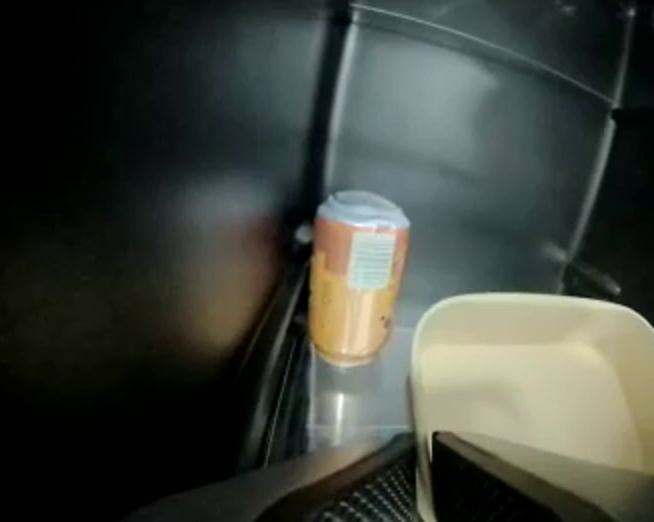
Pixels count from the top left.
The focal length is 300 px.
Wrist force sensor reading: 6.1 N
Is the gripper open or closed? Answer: Nearly closed
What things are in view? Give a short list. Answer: Drink can, cream container, gripper fingers, dark surfaces
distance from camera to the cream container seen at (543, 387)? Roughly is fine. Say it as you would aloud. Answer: Twelve centimetres.
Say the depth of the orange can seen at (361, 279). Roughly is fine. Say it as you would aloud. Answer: Eighteen centimetres.
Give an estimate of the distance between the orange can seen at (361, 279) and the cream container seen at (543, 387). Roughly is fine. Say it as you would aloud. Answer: Twelve centimetres.
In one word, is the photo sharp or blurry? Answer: Blurry
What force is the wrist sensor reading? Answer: The wrist force sensor reads 6.1 N.
